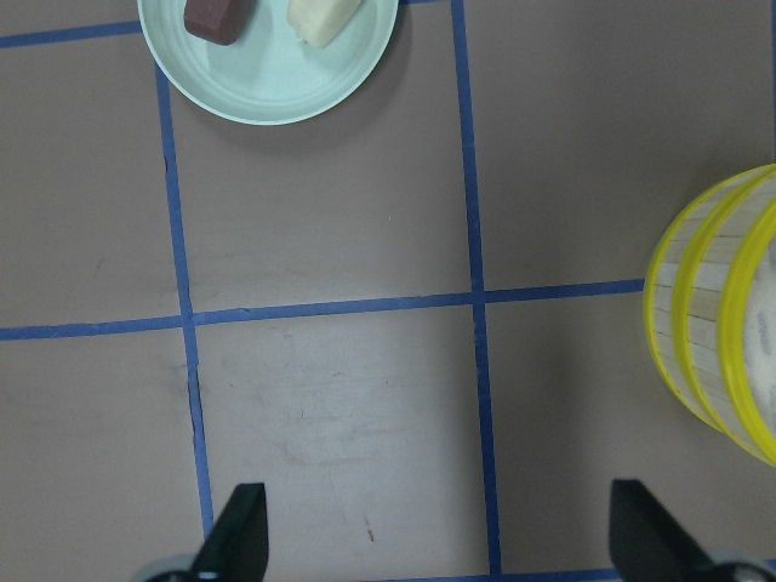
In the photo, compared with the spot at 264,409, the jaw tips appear lower.
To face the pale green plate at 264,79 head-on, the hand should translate 11 centimeters to the left and 20 centimeters up.
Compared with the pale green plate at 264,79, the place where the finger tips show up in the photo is lower.
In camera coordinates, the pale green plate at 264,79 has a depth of 44 centimeters.
